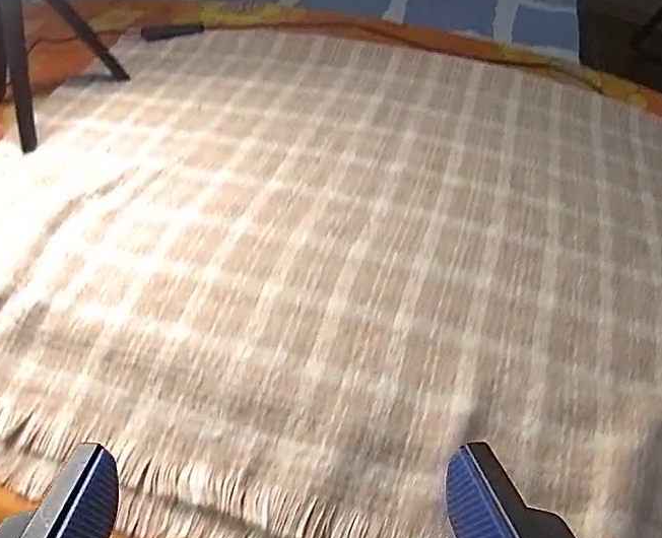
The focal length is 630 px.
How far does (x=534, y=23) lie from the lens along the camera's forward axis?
775 millimetres

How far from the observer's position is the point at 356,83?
1.841 feet

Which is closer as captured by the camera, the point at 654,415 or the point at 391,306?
the point at 654,415

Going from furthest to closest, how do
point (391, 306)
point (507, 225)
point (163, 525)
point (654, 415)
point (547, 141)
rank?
1. point (547, 141)
2. point (507, 225)
3. point (391, 306)
4. point (654, 415)
5. point (163, 525)

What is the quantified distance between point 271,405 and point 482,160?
0.273 m

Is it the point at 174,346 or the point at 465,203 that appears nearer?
the point at 174,346

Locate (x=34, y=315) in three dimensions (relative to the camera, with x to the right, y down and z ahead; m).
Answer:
(-0.179, 0.027, 0.348)

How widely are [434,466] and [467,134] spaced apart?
12.11 inches

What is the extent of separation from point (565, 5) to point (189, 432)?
0.849 m

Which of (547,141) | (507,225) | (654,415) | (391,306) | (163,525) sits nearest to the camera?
(163,525)

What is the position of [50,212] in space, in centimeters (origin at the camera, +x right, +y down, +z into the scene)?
(-20.3, -4.2, 42.0)

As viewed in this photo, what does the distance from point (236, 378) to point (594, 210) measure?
0.296 meters

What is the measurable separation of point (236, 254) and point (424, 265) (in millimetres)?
120

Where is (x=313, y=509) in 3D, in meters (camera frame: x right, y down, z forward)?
(-0.007, 0.110, 0.273)

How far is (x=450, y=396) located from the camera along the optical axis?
0.319 m

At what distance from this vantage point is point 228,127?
0.504 metres

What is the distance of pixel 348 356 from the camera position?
337 millimetres

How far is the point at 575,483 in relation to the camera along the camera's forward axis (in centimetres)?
28.1

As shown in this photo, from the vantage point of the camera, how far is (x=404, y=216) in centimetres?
42.5

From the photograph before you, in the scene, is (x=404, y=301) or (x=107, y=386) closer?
(x=107, y=386)

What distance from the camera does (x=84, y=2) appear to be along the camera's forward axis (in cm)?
79.7

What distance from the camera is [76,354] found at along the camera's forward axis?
33.3 cm

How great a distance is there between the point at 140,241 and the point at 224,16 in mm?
428
